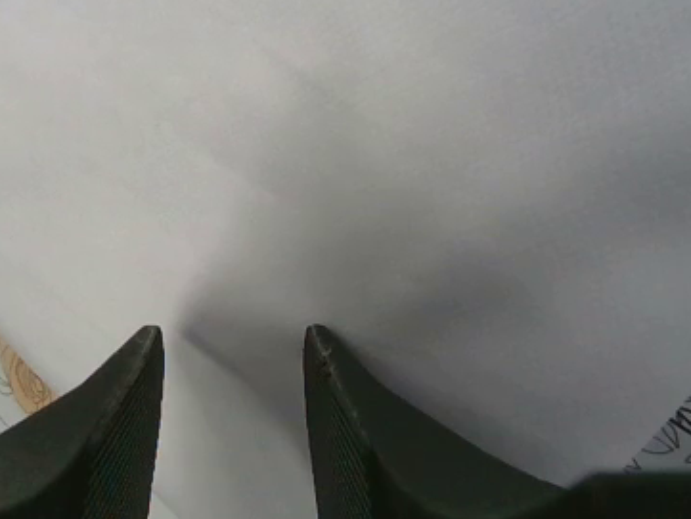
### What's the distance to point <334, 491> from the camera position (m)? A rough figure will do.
0.10 m, roughly.

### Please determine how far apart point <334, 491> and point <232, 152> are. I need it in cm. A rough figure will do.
I'd say 7 cm.

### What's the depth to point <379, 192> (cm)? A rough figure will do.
About 13 cm.

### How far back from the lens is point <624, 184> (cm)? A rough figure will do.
Roughly 11 cm from the viewpoint.

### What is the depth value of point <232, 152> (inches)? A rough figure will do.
Roughly 6 in from the viewpoint.

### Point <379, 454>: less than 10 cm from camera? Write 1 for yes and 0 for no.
1

